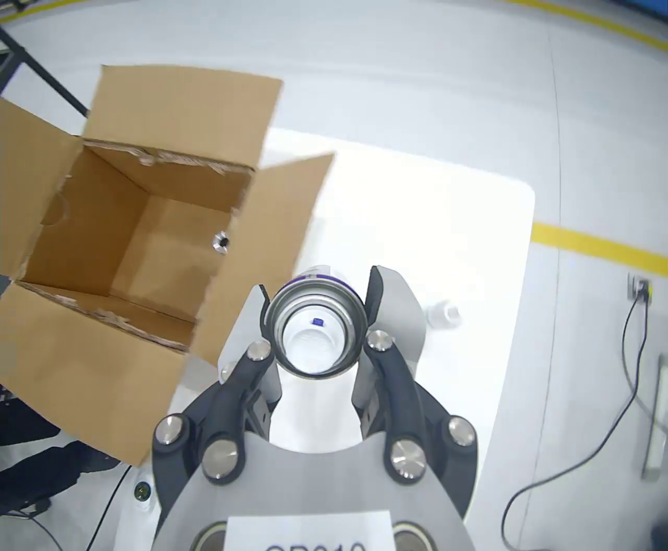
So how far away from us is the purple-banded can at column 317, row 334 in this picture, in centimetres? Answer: approximately 9.3 centimetres
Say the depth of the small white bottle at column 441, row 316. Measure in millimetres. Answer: approximately 316 millimetres
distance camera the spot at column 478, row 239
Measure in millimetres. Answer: approximately 433 millimetres
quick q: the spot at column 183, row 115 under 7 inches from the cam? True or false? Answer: false
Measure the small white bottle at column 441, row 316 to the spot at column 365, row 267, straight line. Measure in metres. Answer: approximately 0.159 metres
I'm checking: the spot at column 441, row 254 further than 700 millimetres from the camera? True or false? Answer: false
